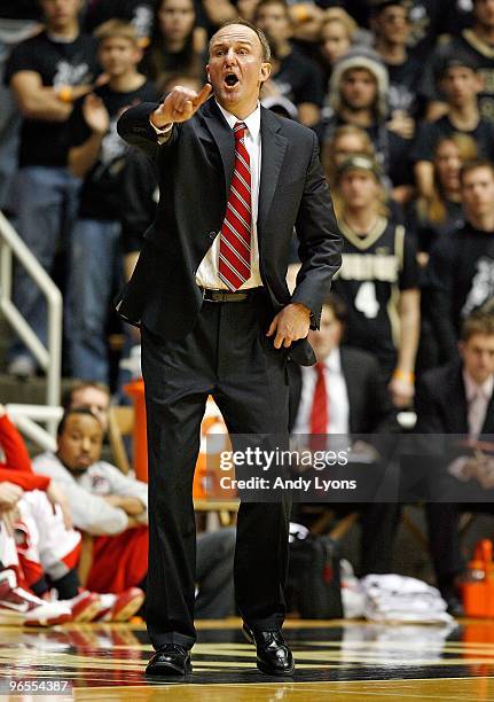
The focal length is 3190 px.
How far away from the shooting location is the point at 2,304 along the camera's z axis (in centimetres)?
2173

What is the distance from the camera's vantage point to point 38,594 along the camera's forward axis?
16281 mm

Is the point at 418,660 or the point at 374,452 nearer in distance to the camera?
the point at 418,660

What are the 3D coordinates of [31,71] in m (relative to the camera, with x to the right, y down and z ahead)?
(-1.55, -2.01, 22.97)

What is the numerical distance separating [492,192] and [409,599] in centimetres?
424

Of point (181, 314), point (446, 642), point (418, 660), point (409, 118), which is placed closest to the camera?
point (181, 314)

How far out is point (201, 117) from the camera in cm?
1093

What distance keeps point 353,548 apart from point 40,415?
8.37ft

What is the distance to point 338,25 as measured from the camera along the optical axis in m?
25.3

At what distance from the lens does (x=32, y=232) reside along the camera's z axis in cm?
2256

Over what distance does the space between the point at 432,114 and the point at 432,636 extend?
9.80 meters

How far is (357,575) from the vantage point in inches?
798

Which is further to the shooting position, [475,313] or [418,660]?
[475,313]

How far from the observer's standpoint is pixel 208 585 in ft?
58.8

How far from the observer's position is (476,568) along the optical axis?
19500 mm

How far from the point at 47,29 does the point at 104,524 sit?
6908mm

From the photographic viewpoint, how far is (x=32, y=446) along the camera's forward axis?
837 inches

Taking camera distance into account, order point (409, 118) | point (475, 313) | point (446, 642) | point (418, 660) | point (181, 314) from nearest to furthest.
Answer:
point (181, 314)
point (418, 660)
point (446, 642)
point (475, 313)
point (409, 118)

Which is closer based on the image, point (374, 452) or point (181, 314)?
point (181, 314)

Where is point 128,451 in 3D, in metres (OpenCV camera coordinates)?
(-0.79, 0.67, 21.23)

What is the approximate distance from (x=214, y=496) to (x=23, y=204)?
159 inches

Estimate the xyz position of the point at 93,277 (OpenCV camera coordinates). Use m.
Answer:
(-1.05, -0.50, 21.72)

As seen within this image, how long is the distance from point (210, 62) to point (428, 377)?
402 inches
